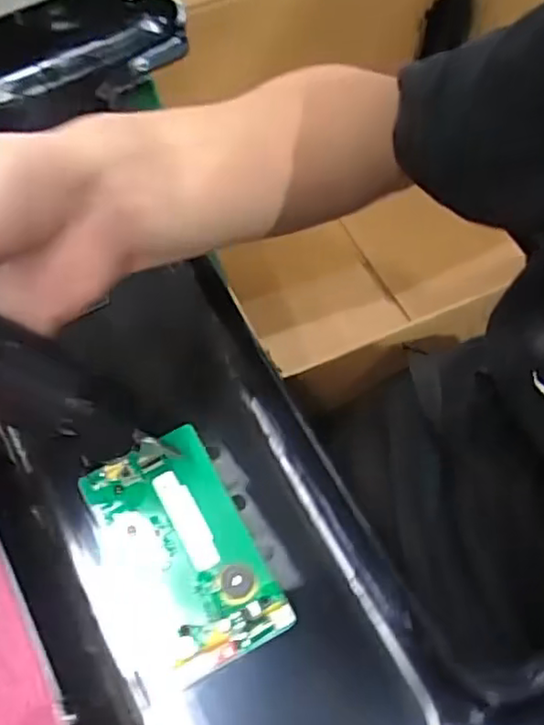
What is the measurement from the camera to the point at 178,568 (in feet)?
0.93

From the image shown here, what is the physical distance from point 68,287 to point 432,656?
0.21 m

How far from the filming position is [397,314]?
92.8cm

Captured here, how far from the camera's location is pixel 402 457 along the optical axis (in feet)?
1.79

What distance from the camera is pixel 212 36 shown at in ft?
2.87

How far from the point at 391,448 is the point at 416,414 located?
1.46 inches

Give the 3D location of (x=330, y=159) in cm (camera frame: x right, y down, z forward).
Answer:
(3.0, -10.1, 33.3)

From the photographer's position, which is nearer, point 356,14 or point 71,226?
point 71,226

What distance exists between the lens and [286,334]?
0.91 m

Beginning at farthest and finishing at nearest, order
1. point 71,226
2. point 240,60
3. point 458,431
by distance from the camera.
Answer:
1. point 240,60
2. point 458,431
3. point 71,226

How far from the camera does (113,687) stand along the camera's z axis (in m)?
0.26

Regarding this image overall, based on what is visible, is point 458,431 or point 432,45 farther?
point 432,45

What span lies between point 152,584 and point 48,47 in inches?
12.94

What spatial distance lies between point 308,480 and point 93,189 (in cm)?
15.8

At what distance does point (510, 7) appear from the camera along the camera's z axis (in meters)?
0.99

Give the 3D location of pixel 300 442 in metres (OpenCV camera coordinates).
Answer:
(0.014, 0.039, 0.307)

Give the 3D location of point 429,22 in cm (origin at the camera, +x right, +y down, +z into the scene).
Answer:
(22.9, -49.2, 97.8)

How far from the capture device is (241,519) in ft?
0.96

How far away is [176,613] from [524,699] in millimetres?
152

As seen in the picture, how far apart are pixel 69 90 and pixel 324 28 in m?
0.64

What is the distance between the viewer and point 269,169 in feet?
0.96

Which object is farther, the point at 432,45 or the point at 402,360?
the point at 432,45

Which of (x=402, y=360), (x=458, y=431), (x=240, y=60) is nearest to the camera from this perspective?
(x=458, y=431)
